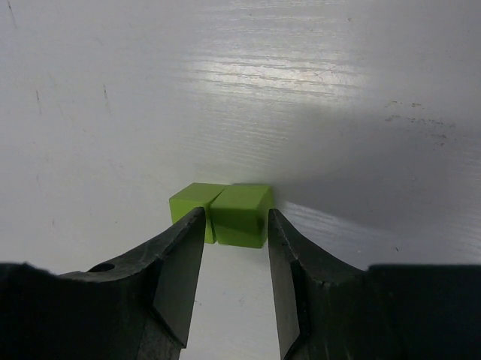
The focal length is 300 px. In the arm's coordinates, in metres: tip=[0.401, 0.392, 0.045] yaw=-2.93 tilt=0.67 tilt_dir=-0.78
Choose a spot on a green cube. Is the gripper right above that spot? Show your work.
Green cube: at (239, 210)
Going straight down, the gripper lands at: (235, 215)
Gap right in the image ≈ 0.003 m
Gap up in the image ≈ 0.005 m
Image right, in the arm's axes = (cos(yaw), sin(yaw)) = (cos(-2.93), sin(-2.93)) = (-0.978, -0.210)
Image up, in the arm's axes = (-sin(yaw), cos(yaw)) = (0.210, -0.978)
Move = gap right × image right + gap up × image up = 0.003 × (-0.978, -0.210) + 0.005 × (0.210, -0.978) = (-0.002, -0.006) m
New position = tip + move = (0.401, 0.392) + (-0.002, -0.006) = (0.399, 0.386) m
Length of the move = √((-0.002)² + (-0.006)²) = 0.006 m
Lined up (within 0.02 m)? 0.006 < 0.02, so yes
